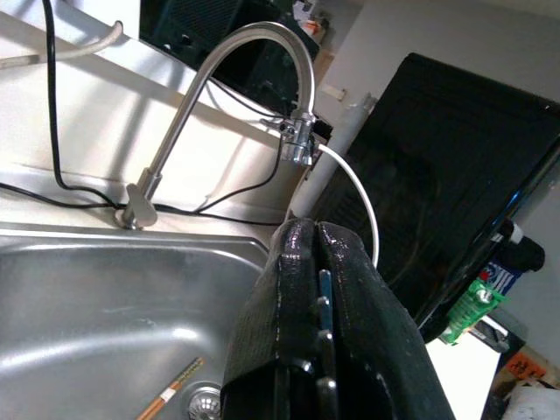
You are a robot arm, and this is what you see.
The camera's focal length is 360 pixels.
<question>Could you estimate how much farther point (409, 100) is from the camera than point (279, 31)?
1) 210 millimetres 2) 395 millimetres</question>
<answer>1)</answer>
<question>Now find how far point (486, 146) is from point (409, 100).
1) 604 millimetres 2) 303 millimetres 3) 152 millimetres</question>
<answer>3)</answer>
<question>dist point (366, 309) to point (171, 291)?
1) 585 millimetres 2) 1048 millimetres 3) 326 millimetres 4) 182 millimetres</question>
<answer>1)</answer>
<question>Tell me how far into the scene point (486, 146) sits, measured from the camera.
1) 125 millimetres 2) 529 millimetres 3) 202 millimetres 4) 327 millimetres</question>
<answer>2)</answer>
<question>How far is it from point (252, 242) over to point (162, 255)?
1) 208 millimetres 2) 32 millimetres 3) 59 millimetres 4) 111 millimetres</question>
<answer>1)</answer>
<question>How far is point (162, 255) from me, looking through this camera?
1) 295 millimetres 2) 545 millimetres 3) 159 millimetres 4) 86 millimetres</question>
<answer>2)</answer>
